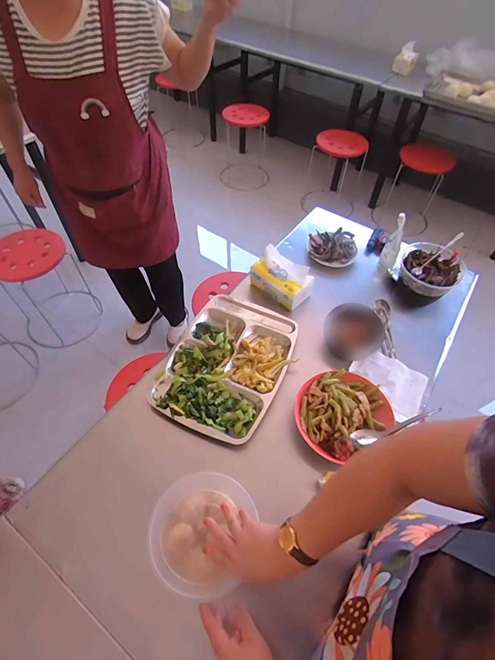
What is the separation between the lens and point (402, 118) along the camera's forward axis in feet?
6.955

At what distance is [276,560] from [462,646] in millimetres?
290

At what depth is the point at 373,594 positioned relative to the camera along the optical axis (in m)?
0.401

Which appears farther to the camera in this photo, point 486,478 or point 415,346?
point 415,346

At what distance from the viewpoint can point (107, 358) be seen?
1642mm

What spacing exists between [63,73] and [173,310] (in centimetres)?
97.5

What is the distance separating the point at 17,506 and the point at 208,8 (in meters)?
1.044

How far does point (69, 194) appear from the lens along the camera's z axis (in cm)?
102.7

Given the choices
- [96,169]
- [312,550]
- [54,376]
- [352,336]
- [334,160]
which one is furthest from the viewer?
[334,160]

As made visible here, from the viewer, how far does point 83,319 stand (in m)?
1.696

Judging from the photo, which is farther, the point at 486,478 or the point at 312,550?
the point at 312,550

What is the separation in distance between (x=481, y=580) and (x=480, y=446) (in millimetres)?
86

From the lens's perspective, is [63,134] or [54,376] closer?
[63,134]

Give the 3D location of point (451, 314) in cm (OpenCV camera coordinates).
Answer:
(54.6, -4.3, 91.8)

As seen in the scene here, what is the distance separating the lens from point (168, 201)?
3.894 feet

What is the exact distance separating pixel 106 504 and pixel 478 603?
1.923ft

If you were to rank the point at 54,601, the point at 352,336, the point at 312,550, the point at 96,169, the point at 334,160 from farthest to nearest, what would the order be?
the point at 334,160 → the point at 96,169 → the point at 352,336 → the point at 54,601 → the point at 312,550

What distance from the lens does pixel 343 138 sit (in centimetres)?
191.1

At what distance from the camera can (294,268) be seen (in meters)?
0.865

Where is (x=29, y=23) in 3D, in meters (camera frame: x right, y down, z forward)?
(-0.464, -0.653, 0.731)

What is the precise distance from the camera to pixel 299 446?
722mm

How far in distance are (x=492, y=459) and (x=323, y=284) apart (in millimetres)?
751

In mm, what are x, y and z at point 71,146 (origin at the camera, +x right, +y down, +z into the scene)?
(-453, -473, 886)
